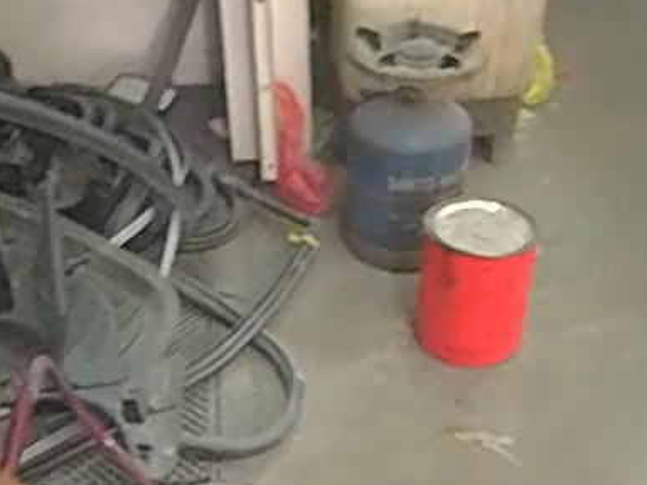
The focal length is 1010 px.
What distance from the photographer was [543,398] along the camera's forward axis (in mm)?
1486

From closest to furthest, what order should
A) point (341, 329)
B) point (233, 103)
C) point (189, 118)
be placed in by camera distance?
1. point (341, 329)
2. point (233, 103)
3. point (189, 118)

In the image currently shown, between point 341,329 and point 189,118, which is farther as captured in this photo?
point 189,118

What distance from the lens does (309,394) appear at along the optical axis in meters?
1.430

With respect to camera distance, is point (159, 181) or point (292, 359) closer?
point (292, 359)

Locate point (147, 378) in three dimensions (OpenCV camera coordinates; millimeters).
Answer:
(-236, 182, 1346)

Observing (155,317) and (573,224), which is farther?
(573,224)

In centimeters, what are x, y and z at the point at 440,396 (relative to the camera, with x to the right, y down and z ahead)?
(16.9, 22.3, 146.7)

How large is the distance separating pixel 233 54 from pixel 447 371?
669 millimetres

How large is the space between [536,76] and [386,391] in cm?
97.6

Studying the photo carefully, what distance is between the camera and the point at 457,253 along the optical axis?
1.454m

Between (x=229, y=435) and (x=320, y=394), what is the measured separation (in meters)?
0.146

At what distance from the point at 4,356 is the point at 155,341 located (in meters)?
0.214

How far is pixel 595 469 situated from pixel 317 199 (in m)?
0.728

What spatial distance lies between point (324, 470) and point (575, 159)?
109.4 cm

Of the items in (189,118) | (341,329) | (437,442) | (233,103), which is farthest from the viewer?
(189,118)

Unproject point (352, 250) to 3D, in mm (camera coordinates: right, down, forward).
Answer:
(51, 13, 1738)

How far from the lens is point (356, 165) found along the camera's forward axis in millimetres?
1654

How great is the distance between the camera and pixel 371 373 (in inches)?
58.53

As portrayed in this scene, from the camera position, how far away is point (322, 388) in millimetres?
1441

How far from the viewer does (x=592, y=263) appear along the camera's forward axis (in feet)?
5.979

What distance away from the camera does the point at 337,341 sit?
1533 mm

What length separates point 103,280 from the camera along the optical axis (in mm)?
1508
